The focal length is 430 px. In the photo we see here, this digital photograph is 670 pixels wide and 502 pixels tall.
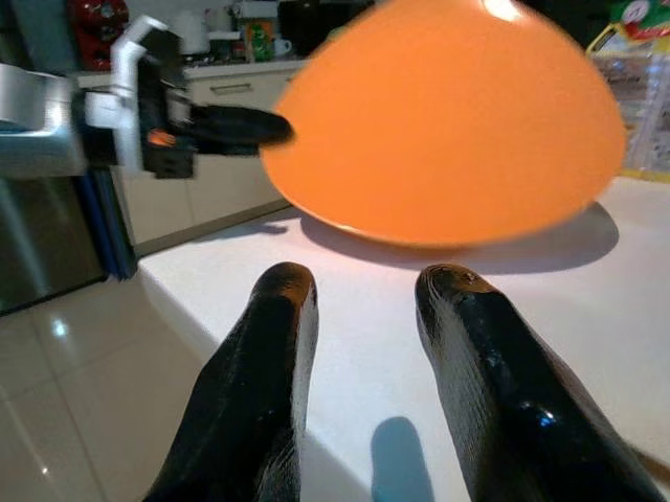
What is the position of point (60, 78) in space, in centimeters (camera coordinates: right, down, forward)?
(-16.0, -9.7, 24.5)

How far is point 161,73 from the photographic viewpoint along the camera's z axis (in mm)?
253

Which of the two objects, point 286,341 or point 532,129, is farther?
point 532,129

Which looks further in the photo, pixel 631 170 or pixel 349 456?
pixel 631 170

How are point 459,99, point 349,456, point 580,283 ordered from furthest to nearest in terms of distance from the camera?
point 459,99 > point 580,283 > point 349,456

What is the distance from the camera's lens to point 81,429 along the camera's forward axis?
1.029 m

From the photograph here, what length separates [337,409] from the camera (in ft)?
0.543

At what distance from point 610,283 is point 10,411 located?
1383 millimetres

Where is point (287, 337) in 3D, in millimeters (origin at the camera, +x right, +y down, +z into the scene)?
(-8, 15, 68)

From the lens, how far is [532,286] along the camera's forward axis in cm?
23.8

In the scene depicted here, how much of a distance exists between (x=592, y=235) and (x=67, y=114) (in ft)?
1.122

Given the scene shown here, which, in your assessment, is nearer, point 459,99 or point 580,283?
point 580,283

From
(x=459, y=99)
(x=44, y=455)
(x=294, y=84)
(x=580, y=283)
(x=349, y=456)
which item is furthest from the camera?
(x=44, y=455)

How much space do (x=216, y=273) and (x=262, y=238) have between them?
2.08 inches

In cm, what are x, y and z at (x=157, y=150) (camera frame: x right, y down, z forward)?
(-10.7, -5.8, 25.4)

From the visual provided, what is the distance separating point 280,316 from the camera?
7.3 cm

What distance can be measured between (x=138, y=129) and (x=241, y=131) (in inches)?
2.55

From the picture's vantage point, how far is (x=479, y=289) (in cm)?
7.9

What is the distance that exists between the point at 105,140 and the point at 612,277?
1.025 ft

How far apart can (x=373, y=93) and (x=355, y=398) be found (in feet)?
0.741

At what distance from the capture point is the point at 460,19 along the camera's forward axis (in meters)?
0.309

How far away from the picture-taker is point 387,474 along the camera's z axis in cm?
14.1

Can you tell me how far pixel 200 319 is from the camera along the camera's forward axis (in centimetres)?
22.1
